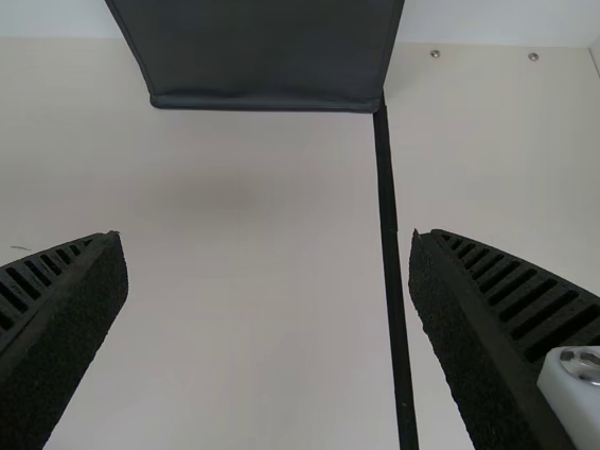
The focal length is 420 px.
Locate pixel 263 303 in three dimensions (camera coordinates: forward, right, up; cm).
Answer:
(43.5, -3.8, -8.1)

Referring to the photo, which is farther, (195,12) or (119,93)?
(119,93)

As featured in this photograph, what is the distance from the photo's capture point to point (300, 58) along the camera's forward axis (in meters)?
0.462

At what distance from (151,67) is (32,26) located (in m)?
0.236

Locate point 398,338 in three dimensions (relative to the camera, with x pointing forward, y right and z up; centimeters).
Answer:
(42.3, 9.9, -11.4)

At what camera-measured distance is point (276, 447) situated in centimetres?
38.2

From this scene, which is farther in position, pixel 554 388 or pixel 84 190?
pixel 84 190

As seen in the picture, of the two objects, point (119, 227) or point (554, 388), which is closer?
point (554, 388)

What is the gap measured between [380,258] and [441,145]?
173mm

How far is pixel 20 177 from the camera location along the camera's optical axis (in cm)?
48.9

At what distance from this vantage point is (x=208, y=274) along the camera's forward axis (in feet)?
1.464

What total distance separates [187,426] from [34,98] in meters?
0.454

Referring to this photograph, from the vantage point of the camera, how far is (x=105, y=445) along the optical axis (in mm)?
380

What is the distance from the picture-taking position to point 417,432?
389 mm

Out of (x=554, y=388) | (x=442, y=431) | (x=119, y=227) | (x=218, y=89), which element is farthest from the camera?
(x=218, y=89)

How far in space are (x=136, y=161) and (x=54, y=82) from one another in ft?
0.591

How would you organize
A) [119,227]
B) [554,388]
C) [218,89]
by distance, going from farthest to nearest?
[218,89] > [119,227] > [554,388]

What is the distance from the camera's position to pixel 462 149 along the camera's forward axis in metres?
0.517

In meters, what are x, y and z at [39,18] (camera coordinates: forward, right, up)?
(0.551, -0.354, 0.280)

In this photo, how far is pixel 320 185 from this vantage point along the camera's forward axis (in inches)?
19.37

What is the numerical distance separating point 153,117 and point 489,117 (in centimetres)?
43.4

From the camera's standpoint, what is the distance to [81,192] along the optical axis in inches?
19.02

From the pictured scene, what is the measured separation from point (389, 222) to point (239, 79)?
0.245 meters
